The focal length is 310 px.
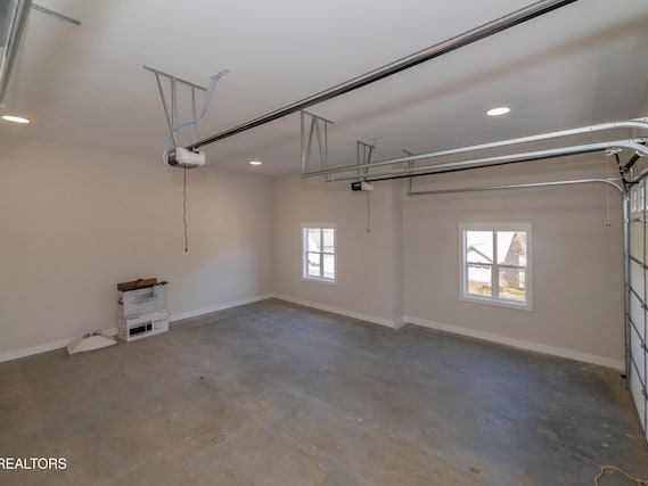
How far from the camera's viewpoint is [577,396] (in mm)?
3049

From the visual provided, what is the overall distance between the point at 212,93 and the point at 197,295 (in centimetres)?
423

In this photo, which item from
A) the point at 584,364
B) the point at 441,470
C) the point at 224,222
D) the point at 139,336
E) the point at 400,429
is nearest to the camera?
the point at 441,470

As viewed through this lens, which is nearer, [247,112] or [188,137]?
[247,112]

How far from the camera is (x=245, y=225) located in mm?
6679

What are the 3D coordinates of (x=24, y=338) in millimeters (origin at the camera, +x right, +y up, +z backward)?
(-3967, -1269, -4148)

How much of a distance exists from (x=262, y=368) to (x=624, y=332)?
4.07 metres

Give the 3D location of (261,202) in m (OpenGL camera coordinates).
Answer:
(-1.41, 0.92, -6.97)

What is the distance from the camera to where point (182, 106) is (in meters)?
2.81

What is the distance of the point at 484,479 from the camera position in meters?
2.08

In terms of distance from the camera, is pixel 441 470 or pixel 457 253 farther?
pixel 457 253

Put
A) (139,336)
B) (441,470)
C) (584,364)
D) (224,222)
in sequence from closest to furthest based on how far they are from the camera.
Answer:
(441,470) < (584,364) < (139,336) < (224,222)

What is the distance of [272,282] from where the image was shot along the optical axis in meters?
7.30

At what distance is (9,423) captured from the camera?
2724mm

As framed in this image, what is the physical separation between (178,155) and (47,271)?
3234 millimetres

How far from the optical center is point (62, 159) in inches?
172

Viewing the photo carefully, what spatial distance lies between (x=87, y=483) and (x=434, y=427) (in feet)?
8.46

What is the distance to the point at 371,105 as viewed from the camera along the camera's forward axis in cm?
280

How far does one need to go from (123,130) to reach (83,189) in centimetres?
158

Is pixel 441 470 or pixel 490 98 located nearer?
pixel 441 470

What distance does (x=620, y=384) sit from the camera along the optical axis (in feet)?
10.7

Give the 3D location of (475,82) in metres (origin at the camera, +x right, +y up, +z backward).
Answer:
(1.16, 1.22, -2.35)

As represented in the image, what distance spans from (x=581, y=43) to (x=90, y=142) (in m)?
5.31
